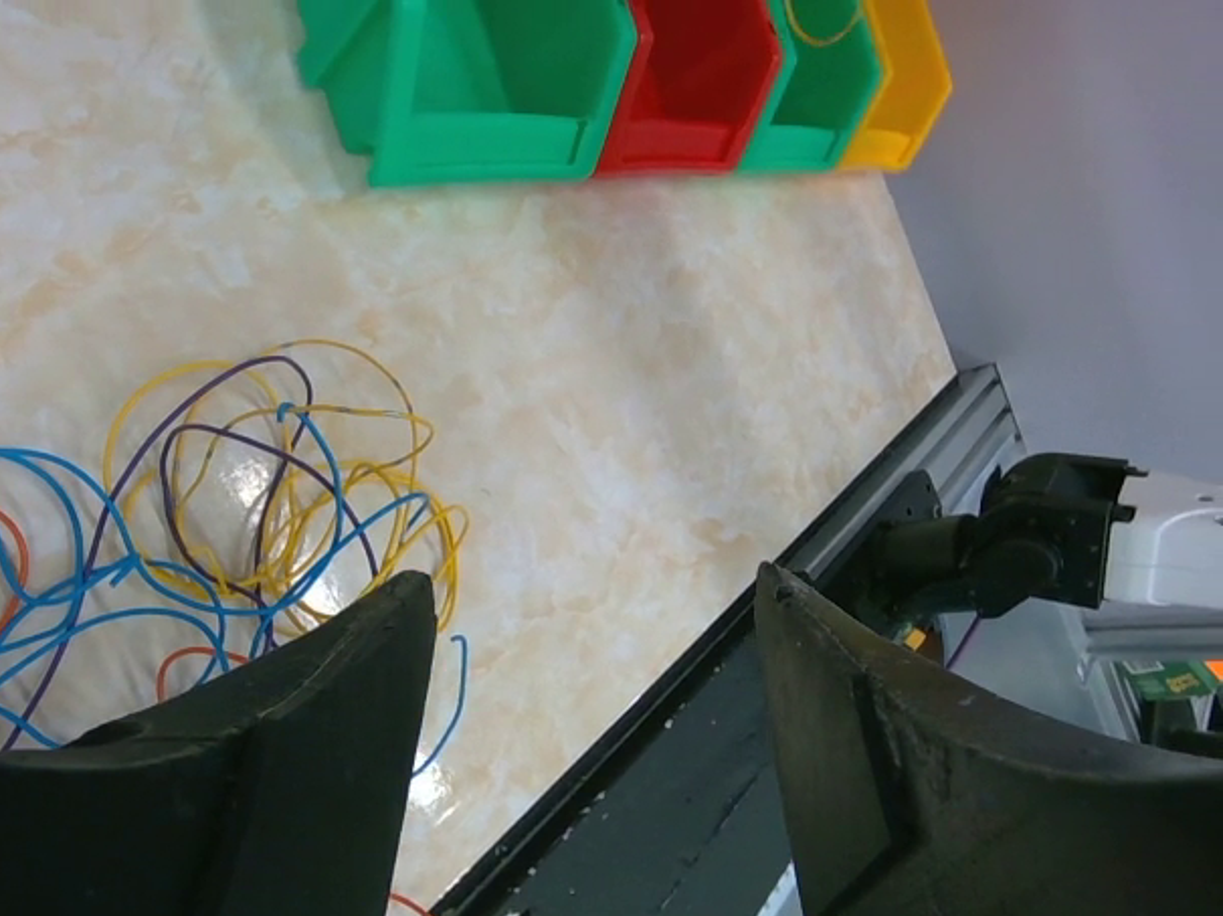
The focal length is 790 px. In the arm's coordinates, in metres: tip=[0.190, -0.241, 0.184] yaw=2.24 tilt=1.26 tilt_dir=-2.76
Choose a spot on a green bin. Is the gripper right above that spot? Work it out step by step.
Green bin: at (447, 89)
Where the gripper would land: (276, 643)
Gap right in the image ≈ 0.047 m
Gap up in the image ≈ 0.255 m
Image right, in the arm's axes = (cos(yaw), sin(yaw)) = (cos(2.24), sin(2.24)) = (-0.620, 0.784)
Image up, in the arm's axes = (-sin(yaw), cos(yaw)) = (-0.784, -0.620)
Move = gap right * image right + gap up * image up = 0.047 * (-0.620, 0.784) + 0.255 * (-0.784, -0.620) = (-0.229, -0.121) m
Goal = tip + move = (0.190, -0.241) + (-0.229, -0.121) = (-0.039, -0.362) m
Length of the move = sqrt((-0.229)^2 + (-0.121)^2) = 0.259 m
Lined up (within 0.02 m)? 0.259 >= 0.02, so no
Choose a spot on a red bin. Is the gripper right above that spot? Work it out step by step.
Red bin: at (708, 59)
Where the gripper would land: (276, 643)
Gap right in the image ≈ 0.186 m
Gap up in the image ≈ 0.329 m
Image right, in the arm's axes = (cos(yaw), sin(yaw)) = (cos(2.24), sin(2.24)) = (-0.620, 0.784)
Image up, in the arm's axes = (-sin(yaw), cos(yaw)) = (-0.784, -0.620)
Move = gap right * image right + gap up * image up = 0.186 * (-0.620, 0.784) + 0.329 * (-0.784, -0.620) = (-0.373, -0.058) m
Goal = tip + move = (0.190, -0.241) + (-0.373, -0.058) = (-0.183, -0.299) m
Length of the move = sqrt((-0.373)^2 + (-0.058)^2) = 0.377 m
Lined up (within 0.02 m)? 0.377 >= 0.02, so no
